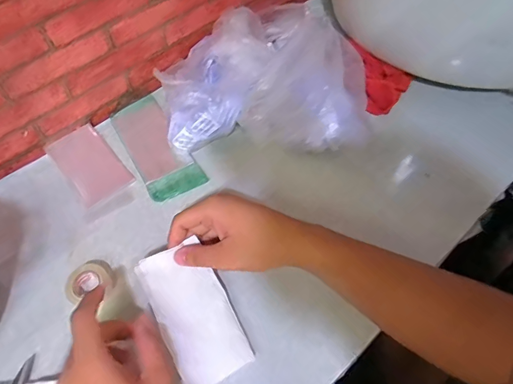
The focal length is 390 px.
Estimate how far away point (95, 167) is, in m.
0.510
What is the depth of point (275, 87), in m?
0.460
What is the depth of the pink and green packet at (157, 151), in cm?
52.9
